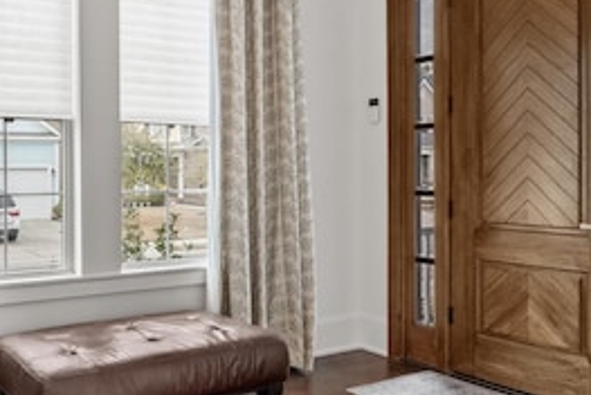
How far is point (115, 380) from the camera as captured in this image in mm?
2756

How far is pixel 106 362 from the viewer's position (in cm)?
277

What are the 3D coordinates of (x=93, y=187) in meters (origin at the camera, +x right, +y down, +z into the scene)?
(-1.05, -0.05, 3.44)

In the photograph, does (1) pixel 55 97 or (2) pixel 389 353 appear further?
(2) pixel 389 353

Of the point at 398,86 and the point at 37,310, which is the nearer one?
the point at 37,310

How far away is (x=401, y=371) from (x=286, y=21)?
2.18 meters

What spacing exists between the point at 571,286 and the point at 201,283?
1.88 metres

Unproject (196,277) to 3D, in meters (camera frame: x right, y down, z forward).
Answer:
(-0.58, 0.46, 3.92)

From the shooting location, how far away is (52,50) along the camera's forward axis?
3280 mm

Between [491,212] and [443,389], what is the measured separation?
1.00 metres

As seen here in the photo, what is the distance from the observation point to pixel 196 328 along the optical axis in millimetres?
3315

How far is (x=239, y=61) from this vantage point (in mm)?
3816

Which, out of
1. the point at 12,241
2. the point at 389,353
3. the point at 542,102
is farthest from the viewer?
the point at 389,353

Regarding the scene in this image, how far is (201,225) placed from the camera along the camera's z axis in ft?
13.2

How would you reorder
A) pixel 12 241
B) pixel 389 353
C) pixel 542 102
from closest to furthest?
pixel 12 241 → pixel 542 102 → pixel 389 353

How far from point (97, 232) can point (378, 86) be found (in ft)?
6.85

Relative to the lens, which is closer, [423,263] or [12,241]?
[12,241]

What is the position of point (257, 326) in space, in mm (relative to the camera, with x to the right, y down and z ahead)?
(-217, 675, 3668)

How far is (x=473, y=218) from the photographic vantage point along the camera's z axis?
420cm

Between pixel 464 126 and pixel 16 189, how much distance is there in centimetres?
253

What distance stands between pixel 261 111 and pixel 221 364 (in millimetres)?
1506

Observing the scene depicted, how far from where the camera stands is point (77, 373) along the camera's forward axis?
2666mm

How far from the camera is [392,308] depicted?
4588 millimetres
